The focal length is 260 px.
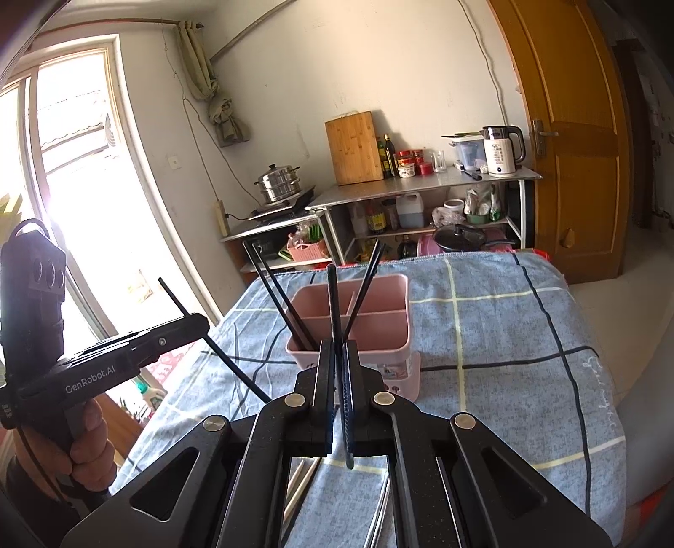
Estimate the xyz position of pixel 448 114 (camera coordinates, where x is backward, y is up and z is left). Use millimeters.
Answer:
(-1186, 994, -671)

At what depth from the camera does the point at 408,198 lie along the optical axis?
4.719 ft

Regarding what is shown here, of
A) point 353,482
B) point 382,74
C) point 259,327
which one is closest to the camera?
point 353,482

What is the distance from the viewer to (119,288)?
2.936 metres

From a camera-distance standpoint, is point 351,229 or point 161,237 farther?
point 351,229

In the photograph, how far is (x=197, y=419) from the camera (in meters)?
0.363

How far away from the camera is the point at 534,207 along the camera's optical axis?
3.362 feet

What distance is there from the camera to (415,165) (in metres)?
1.361

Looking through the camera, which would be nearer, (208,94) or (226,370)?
(226,370)

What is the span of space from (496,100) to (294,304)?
5.390 feet

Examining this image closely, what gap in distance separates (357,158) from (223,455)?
163.2cm

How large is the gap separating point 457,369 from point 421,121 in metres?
1.480

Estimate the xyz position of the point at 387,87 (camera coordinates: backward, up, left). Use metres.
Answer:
(-1.203, 1.170, -0.314)

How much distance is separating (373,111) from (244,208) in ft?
3.637

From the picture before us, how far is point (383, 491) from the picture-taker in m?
0.211

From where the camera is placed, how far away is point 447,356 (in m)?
0.341

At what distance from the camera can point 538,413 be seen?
20.8 centimetres

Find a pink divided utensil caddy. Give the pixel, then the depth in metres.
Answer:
(378, 321), 0.295 metres
